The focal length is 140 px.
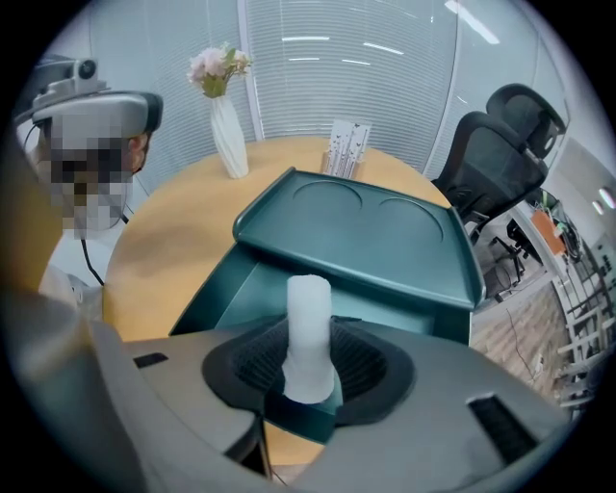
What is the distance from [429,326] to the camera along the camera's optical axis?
0.13 metres

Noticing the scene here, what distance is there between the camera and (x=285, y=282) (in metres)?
0.17

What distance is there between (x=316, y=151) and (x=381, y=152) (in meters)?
0.29

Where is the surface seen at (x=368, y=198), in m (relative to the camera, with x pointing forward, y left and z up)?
(0.172, -0.076, 0.057)

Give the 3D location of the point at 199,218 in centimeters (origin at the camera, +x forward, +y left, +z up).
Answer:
(26.9, 23.6, 5.6)

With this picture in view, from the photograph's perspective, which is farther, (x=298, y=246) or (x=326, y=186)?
(x=326, y=186)

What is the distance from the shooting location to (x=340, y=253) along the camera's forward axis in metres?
0.12

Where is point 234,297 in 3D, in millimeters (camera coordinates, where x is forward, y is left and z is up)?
(161, 91, -65)

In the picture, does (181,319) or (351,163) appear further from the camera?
(351,163)

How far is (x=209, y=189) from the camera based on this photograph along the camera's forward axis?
34.8cm

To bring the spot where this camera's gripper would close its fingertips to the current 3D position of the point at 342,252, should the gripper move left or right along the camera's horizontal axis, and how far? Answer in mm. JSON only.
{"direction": "right", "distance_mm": 36}

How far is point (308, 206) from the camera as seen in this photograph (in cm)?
16.4

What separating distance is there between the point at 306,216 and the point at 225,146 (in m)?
0.32

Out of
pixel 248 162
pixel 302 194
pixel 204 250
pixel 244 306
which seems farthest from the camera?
pixel 248 162

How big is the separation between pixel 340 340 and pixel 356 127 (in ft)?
1.19

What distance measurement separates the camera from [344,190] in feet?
0.60

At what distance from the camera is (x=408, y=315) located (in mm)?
138

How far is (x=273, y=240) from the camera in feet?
0.44

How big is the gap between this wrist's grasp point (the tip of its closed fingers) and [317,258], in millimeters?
46

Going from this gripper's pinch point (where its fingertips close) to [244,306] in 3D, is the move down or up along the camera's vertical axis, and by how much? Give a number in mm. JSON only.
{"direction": "down", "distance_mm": 21}

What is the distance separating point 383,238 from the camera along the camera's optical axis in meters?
0.13

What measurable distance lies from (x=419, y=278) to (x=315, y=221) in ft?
0.37

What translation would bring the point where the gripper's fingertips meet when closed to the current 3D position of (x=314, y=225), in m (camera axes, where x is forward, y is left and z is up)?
(0.039, -0.013, 0.071)

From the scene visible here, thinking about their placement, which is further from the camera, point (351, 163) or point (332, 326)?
point (351, 163)

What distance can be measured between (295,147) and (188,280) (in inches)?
23.60

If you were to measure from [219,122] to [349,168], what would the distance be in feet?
1.07

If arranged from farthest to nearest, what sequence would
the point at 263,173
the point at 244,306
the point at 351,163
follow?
the point at 263,173, the point at 351,163, the point at 244,306
